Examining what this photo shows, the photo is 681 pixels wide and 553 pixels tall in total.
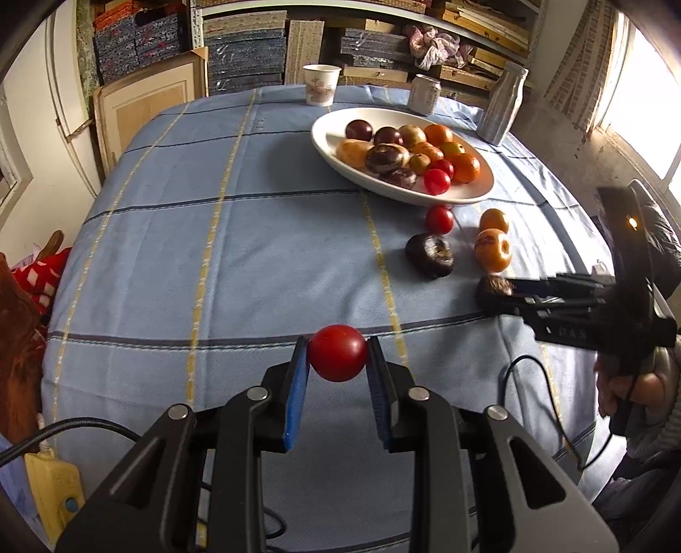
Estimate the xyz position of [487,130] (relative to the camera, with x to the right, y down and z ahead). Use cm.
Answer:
(33.3, -33.0, 43.8)

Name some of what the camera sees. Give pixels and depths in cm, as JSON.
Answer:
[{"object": "red cherry tomato", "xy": [337, 352], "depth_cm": 10.8}, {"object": "blue checked tablecloth", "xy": [213, 255], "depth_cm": 21.9}]

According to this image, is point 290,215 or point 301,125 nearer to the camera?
point 290,215

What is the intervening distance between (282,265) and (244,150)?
21.3 cm

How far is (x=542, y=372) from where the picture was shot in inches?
7.19

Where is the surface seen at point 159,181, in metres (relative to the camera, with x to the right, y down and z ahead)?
(-0.234, -0.130, 0.269)

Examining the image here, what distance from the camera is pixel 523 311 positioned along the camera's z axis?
0.161 metres

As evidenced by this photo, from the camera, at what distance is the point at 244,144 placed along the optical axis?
33.1 cm

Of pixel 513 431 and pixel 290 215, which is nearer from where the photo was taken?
pixel 513 431

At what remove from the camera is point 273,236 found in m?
0.238

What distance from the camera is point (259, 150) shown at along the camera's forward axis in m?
0.323

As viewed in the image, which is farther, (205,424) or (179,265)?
(179,265)

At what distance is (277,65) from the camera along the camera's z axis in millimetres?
942

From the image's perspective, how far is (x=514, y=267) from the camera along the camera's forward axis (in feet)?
0.824

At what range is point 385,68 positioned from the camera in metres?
1.009

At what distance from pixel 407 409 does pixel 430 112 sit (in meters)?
0.596

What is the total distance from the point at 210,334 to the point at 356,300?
4.64 inches

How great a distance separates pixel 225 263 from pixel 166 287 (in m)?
0.060
